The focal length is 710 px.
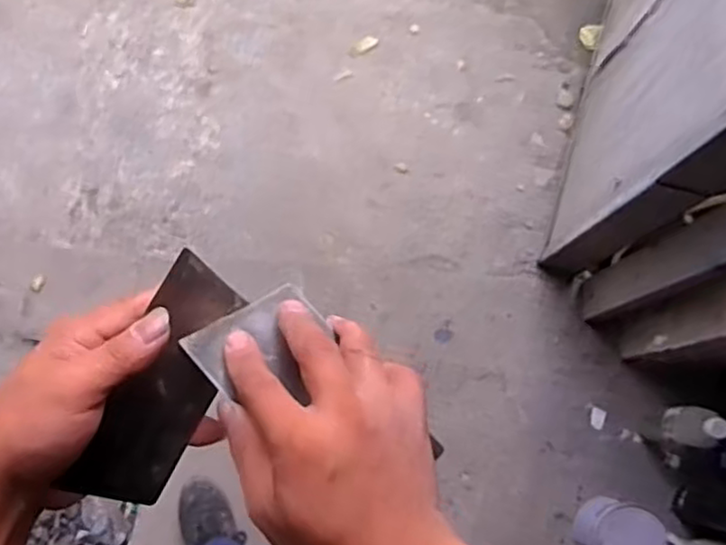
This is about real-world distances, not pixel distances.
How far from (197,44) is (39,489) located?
4.925ft

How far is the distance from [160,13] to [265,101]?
1.245 feet

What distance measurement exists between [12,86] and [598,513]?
1.476 m

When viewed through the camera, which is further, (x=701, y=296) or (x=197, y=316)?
(x=701, y=296)

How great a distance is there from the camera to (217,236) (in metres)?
1.468

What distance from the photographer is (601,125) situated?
4.597 ft

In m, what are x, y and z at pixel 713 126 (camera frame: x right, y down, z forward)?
(0.409, -0.171, 0.932)

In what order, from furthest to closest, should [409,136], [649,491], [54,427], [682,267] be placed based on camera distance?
1. [409,136]
2. [649,491]
3. [682,267]
4. [54,427]

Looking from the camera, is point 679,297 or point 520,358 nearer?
point 679,297

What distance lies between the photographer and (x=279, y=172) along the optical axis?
1513 mm

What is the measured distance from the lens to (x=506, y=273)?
57.86 inches

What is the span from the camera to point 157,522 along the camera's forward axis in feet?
4.130

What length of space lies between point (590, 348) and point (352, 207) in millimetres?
547

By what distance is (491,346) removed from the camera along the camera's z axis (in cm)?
145.5

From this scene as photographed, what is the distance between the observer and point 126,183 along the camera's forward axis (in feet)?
4.751

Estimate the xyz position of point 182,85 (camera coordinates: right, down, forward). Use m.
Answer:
(-0.416, -0.426, 1.604)

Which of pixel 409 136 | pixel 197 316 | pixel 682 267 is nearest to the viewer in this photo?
pixel 197 316

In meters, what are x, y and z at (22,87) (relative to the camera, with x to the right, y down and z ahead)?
(-0.757, -0.413, 1.510)

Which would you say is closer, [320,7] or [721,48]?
[721,48]

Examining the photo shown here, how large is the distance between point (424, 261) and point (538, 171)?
33.1 cm

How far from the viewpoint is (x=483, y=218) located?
152.6cm

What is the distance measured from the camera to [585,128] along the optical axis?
149.3 centimetres

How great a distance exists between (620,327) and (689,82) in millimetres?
498
